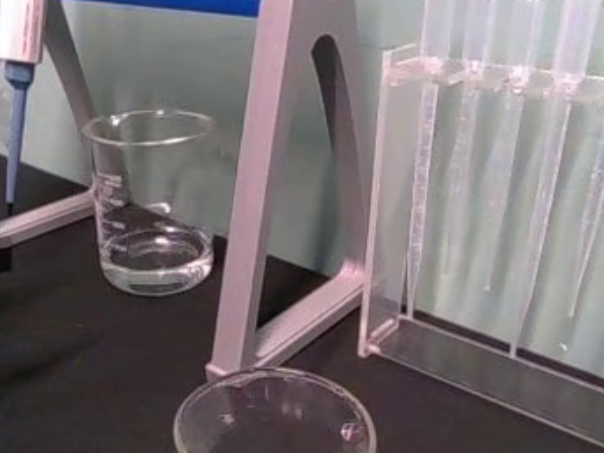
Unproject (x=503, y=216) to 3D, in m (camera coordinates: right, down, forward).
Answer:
(0.119, -0.005, 0.424)

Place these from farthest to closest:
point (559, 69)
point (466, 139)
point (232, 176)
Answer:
point (232, 176), point (466, 139), point (559, 69)

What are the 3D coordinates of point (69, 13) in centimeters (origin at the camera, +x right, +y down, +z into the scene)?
(-21.3, -19.5, 62.2)

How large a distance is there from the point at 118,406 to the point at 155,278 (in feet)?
0.42

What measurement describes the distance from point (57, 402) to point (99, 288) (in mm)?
131

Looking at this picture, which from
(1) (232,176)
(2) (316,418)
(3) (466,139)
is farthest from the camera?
(1) (232,176)

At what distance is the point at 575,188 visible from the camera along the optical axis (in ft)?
1.29

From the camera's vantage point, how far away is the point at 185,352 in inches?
16.95

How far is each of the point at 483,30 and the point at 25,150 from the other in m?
0.55

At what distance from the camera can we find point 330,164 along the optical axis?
500mm

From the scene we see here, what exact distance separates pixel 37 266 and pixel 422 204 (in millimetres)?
305

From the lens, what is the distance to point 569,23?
1.051 ft

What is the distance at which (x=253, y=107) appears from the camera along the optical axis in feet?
1.20

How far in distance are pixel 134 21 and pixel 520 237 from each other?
0.36m

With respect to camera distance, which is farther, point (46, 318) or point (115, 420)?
point (46, 318)

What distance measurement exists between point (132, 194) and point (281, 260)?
0.463 ft

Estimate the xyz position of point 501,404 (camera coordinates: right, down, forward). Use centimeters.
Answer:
(11.1, 10.0, 39.3)

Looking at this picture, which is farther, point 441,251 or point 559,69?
point 441,251

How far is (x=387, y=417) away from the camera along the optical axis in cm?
38.3

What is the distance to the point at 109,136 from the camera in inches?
19.82

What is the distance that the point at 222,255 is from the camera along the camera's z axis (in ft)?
1.81

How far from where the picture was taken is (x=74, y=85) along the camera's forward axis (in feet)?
1.90

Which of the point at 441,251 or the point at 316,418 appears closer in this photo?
the point at 316,418
